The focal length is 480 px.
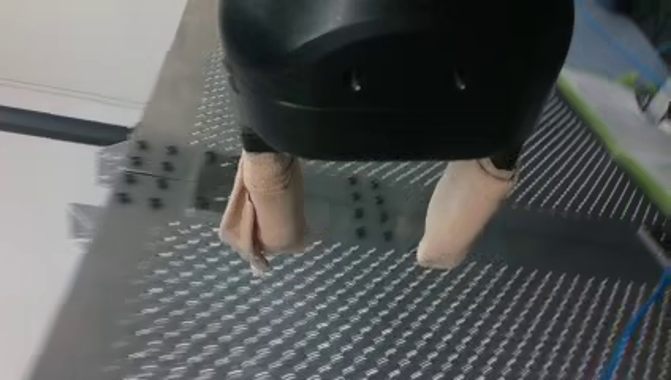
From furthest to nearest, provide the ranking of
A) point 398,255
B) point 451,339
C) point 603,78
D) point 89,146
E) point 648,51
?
point 648,51, point 603,78, point 89,146, point 398,255, point 451,339

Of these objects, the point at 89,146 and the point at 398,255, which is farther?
the point at 89,146

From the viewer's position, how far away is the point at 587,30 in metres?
1.47

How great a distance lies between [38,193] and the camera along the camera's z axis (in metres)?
0.50

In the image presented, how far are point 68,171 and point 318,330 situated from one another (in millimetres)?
338

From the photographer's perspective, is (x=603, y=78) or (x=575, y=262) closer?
(x=575, y=262)

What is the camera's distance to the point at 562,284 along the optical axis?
568 millimetres

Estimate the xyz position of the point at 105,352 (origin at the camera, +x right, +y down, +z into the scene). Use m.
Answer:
(-0.170, 0.106, 0.349)

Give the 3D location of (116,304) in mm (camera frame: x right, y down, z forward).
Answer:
(-177, 79, 381)

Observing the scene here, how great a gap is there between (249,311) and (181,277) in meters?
0.07

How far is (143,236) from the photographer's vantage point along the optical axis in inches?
17.41

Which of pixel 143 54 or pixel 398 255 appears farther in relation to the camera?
pixel 143 54

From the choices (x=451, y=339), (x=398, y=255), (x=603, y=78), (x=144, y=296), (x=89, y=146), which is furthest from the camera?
(x=603, y=78)

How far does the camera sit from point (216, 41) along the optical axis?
80.0 cm

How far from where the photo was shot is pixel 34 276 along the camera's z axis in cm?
41.9

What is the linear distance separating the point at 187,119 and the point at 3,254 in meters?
0.26

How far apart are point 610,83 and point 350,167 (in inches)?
39.79

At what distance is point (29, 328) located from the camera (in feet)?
1.25

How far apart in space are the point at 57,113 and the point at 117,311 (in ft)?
1.21

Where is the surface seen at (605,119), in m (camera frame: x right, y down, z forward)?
(0.581, -0.188, 1.062)

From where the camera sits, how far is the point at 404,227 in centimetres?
56.6

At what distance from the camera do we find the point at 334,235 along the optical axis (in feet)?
1.71

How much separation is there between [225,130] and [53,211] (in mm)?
217
